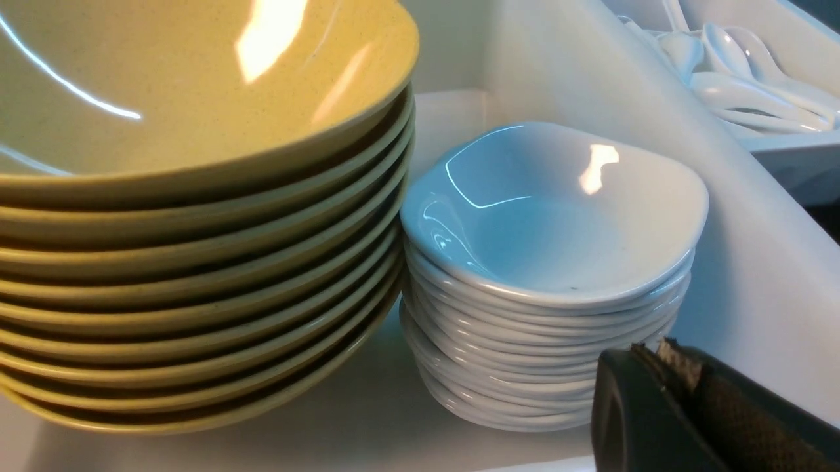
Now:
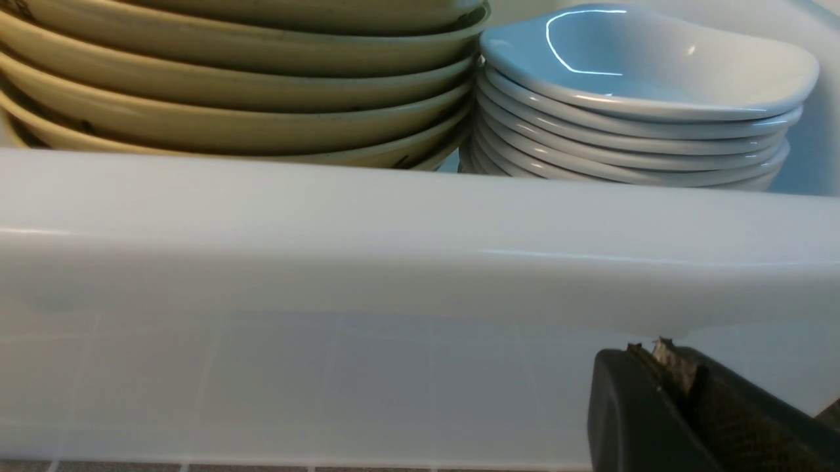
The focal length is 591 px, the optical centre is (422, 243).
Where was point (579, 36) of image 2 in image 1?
[484, 165]
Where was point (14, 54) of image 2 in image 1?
out of view
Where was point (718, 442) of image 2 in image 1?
on the gripper
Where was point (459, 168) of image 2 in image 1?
[401, 309]
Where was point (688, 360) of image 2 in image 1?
on the gripper
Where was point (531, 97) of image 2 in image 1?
[448, 282]
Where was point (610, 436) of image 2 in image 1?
on the gripper
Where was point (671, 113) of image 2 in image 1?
[567, 301]
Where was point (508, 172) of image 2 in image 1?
[441, 331]
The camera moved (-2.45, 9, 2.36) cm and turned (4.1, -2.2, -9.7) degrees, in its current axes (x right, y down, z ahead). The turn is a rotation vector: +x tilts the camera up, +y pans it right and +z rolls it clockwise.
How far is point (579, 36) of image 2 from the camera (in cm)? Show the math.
Same point in image 1: (484, 165)
Lens distortion: small
With the camera's turn undone = (484, 165) rotated by (-4.1, 2.2, 9.7) degrees = (515, 221)
Disparity in y = 221 − 36 = 185 px
Pixels from centre = 221 − 243 = -22 px
Depth = (focal length × move down − pixels from centre × move ahead) ÷ disparity = (591 × 9 − (-22) × 2.36) ÷ 185 = (5319 − (-51.92)) ÷ 185 = 5370.92 ÷ 185 = 29.0 cm
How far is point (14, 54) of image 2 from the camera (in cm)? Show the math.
Same point in image 1: out of view, so can't triangulate
Depth ≈ 20.0 cm
